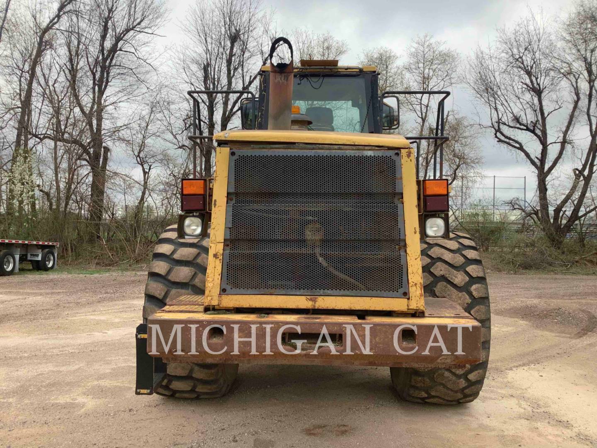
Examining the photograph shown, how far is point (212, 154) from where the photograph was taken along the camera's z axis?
21.6 feet

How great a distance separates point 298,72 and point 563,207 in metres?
16.9

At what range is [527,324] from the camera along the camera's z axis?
280 inches

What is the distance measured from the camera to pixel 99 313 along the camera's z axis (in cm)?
778

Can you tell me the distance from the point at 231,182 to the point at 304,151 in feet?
1.62

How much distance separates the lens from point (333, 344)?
8.65ft

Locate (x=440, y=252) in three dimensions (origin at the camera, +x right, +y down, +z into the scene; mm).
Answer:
(1080, 215, 3660)

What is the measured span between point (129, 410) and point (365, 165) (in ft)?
7.93

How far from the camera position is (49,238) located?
17.3 metres

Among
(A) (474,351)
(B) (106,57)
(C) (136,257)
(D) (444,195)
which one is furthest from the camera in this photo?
(B) (106,57)

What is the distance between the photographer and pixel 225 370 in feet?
11.9

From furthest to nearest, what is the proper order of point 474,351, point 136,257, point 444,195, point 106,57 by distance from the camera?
1. point 106,57
2. point 136,257
3. point 444,195
4. point 474,351

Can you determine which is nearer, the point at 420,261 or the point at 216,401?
the point at 420,261

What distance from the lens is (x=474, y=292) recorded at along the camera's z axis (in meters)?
3.43

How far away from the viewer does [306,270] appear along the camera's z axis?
2930mm

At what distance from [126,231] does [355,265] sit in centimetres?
1501

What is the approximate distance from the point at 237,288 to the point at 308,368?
200 cm

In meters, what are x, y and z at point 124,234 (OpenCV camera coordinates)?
(-5.98, 0.35, 16.59)

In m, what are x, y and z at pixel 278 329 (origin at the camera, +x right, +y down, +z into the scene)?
(-0.11, 0.57, 2.62)

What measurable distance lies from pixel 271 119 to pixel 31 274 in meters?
13.5

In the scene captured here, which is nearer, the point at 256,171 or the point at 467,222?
the point at 256,171

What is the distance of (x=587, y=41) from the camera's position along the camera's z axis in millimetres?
18234

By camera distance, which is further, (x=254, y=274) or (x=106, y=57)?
(x=106, y=57)
